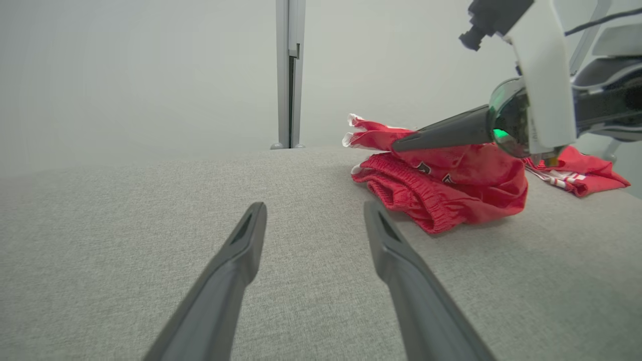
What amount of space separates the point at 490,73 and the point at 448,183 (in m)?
0.78

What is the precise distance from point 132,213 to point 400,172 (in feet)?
0.90

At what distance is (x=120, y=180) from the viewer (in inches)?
11.88

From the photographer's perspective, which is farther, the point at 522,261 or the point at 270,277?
the point at 522,261

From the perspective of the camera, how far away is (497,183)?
24.8 cm

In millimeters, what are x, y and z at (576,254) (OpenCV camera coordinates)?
(260, 64, 238)

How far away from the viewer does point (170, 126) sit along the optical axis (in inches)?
24.77

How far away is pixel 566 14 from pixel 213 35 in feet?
3.52

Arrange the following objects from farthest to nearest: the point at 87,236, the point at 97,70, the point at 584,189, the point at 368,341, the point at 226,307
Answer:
1. the point at 97,70
2. the point at 584,189
3. the point at 87,236
4. the point at 368,341
5. the point at 226,307

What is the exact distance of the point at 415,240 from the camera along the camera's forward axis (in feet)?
0.77

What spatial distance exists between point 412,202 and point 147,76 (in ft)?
2.11

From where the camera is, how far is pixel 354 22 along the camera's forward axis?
0.60m

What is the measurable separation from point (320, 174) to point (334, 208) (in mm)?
78

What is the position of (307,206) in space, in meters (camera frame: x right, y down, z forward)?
(-0.013, 0.016, 0.267)

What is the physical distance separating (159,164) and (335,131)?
1.694 ft

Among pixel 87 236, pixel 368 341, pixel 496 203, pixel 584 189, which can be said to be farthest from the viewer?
pixel 584 189

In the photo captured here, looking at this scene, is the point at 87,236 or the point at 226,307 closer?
the point at 226,307

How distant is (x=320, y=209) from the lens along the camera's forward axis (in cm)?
26.5

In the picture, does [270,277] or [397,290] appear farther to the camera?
[270,277]

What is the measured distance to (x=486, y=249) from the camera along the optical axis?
0.760 ft

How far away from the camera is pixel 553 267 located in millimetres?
221

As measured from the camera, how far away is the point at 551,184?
36.3 centimetres

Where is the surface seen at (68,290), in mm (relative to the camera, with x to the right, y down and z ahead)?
(-183, 72, 171)
